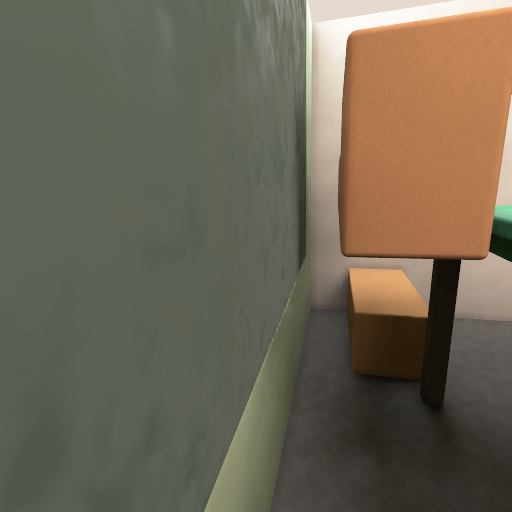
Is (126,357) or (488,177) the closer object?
(126,357)

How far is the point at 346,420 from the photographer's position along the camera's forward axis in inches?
43.99

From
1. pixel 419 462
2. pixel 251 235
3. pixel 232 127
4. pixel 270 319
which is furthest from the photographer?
pixel 419 462

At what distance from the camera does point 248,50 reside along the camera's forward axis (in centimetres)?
19.7

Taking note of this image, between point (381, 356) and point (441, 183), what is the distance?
1134 mm

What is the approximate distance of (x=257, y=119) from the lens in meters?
0.22

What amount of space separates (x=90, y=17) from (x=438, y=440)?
132.7cm

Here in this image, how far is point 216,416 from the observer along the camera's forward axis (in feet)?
0.52

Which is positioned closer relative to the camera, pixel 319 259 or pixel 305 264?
pixel 305 264

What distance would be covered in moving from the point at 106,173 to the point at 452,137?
1.338 feet

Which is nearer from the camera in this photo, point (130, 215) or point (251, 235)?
point (130, 215)

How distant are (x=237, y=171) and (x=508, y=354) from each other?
1.87 metres

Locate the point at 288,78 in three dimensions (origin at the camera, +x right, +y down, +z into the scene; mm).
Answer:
(38, -207, 357)

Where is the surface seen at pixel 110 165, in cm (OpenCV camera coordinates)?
(-3.8, -2.3, 7.9)

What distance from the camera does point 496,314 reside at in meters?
1.82

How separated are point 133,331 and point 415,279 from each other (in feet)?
6.78

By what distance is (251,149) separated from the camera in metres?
0.21

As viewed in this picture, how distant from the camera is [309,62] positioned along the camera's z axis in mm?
1621

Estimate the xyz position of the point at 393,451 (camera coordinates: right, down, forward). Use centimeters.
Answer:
(44.2, 62.9, 98.4)

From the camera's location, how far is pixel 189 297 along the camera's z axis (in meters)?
0.12

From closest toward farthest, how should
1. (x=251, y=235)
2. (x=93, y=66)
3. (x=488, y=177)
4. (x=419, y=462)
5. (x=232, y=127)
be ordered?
1. (x=93, y=66)
2. (x=232, y=127)
3. (x=251, y=235)
4. (x=488, y=177)
5. (x=419, y=462)

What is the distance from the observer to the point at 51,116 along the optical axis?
2.46 inches

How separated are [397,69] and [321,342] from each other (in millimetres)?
1483
